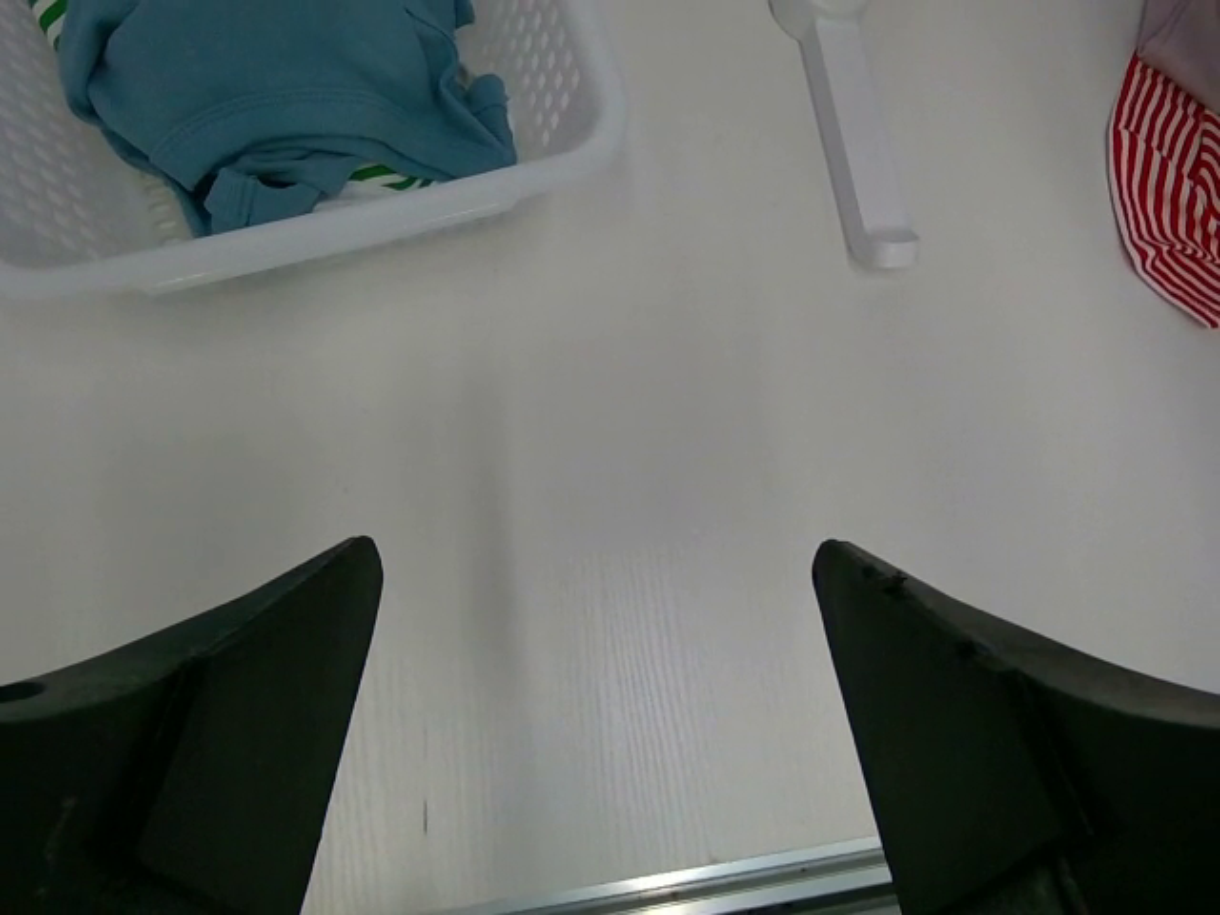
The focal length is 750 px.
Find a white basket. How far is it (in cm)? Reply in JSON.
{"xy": [90, 223], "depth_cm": 32.8}
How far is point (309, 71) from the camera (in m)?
0.31
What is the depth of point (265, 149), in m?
0.32
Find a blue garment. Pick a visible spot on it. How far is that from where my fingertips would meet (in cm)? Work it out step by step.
Where the fingertips would meet: at (603, 561), depth ≈ 14.9 cm
Blue garment: at (248, 103), depth ≈ 30.4 cm
Forward = object depth − fingertip depth = 30.4 − 14.9 = 15.5 cm
Right of the fingertips ≈ -14.8 cm
Down from the fingertips ≈ -16.8 cm
Straight-line distance = √(forward² + right² + down²) = √(15.5² + (-14.8)² + (-16.8)²) = 27.2 cm
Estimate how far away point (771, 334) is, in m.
0.41
